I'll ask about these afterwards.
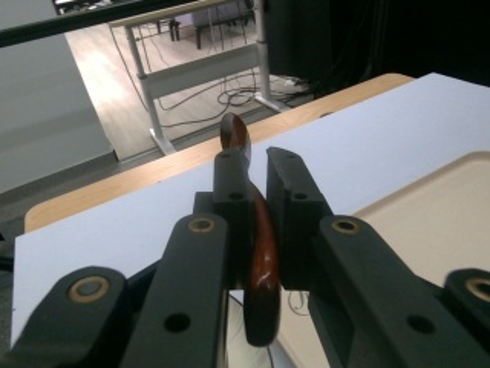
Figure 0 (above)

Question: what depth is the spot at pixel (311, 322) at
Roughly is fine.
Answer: 29 cm

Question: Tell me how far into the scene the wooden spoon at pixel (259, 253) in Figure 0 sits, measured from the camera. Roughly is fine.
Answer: 9 cm

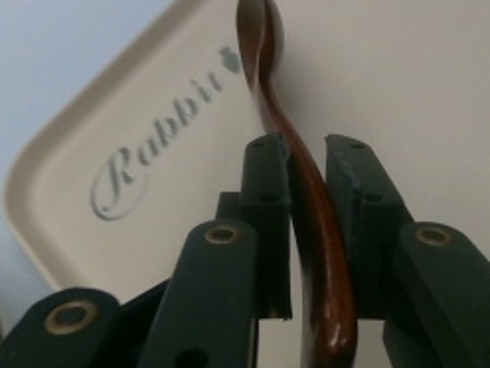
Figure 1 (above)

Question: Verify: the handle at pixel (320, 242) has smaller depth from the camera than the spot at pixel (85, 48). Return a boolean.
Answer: True

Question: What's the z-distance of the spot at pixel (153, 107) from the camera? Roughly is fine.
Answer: 21 cm

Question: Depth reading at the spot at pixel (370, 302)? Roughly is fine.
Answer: 9 cm

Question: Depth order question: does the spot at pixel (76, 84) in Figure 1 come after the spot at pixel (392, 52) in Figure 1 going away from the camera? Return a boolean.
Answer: True

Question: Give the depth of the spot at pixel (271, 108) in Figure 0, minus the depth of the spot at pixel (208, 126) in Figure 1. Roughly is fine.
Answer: 201 cm

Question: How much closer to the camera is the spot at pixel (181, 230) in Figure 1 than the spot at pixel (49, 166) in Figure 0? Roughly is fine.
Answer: 152 cm

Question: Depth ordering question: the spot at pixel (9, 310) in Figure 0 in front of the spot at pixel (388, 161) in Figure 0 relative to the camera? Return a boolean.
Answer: False

